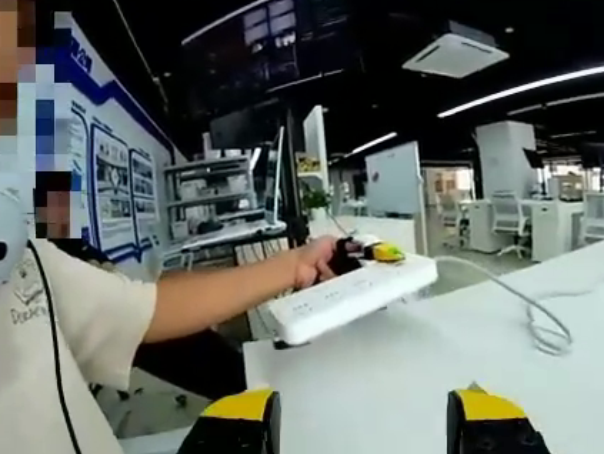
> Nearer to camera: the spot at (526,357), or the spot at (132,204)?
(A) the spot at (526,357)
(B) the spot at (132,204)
(A) the spot at (526,357)
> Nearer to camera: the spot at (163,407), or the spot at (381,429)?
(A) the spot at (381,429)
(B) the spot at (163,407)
(A) the spot at (381,429)
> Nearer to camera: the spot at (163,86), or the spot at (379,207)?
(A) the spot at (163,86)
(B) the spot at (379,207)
(B) the spot at (379,207)
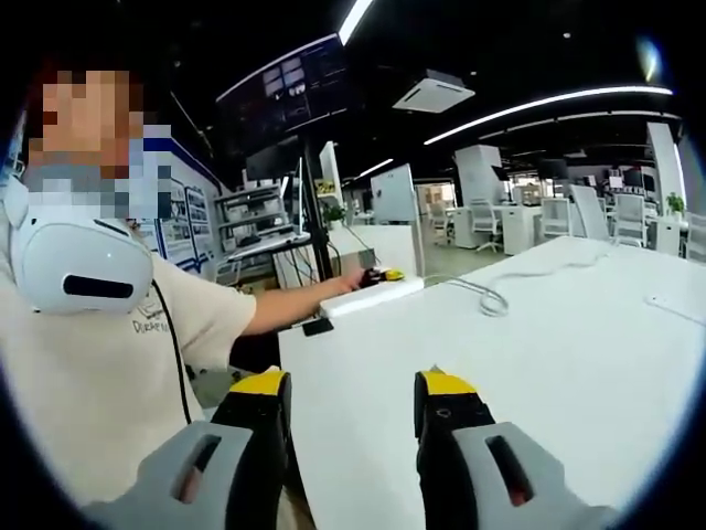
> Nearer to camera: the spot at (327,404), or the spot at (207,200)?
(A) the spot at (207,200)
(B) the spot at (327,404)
(B) the spot at (327,404)
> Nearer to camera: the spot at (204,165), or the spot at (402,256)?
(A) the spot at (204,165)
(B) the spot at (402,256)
(B) the spot at (402,256)
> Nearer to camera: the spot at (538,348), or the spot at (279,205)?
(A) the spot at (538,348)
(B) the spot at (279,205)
(A) the spot at (538,348)
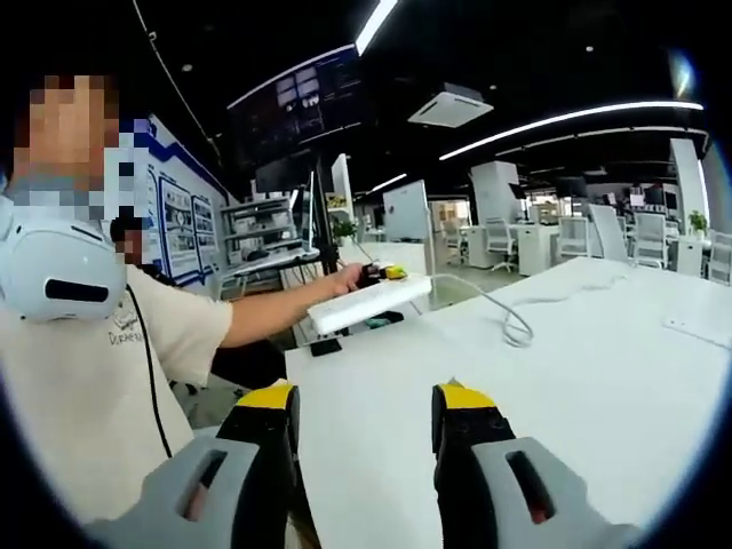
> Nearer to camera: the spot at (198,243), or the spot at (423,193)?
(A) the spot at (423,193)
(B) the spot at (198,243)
(A) the spot at (423,193)
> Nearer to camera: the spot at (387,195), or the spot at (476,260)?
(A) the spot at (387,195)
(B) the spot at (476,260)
(A) the spot at (387,195)
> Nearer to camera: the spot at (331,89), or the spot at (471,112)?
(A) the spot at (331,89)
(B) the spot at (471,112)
(A) the spot at (331,89)
